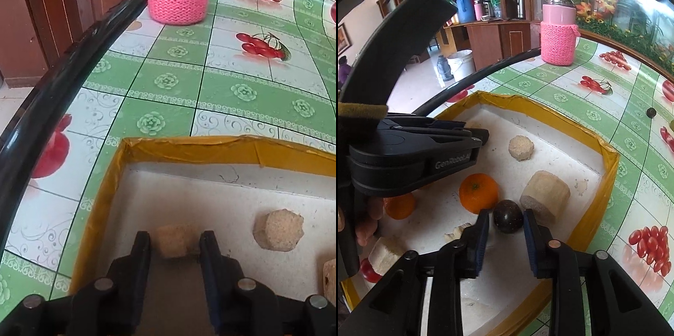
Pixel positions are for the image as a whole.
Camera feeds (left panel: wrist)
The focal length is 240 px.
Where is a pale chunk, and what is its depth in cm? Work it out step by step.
Position in the image: (173, 239)
Edges: (174, 225), (178, 258)
Size in pixels = √((178 - 174)² + (258 - 225)²) = 33 px
Real size ≈ 1.7 cm
Distance from the camera = focal length × real size / size in pixels = 240 × 1.7 / 33 = 12.4 cm
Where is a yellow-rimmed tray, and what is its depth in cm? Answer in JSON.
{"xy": [255, 145], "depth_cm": 11.6}
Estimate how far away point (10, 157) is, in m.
0.14
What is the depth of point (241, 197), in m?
0.14
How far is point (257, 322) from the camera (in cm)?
5.9
